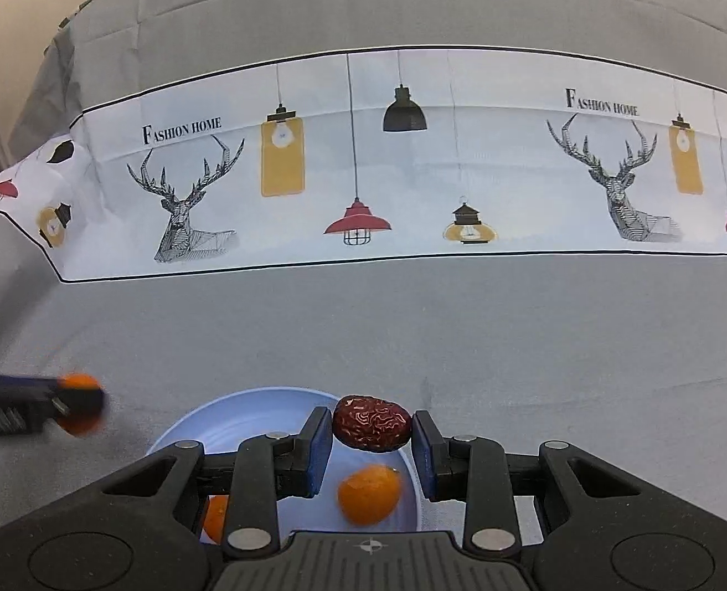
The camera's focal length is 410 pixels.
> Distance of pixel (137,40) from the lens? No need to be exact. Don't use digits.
forty-eight centimetres
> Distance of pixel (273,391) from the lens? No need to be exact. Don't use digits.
thirty centimetres
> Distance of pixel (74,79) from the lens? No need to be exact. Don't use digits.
forty-nine centimetres
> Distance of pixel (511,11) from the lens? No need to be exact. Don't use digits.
forty-six centimetres
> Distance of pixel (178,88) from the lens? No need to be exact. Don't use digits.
fifty-two centimetres
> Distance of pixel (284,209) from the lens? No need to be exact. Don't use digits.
fifty-three centimetres
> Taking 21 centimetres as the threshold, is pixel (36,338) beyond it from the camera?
yep
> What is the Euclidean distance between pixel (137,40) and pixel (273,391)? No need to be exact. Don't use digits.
fifty-eight centimetres
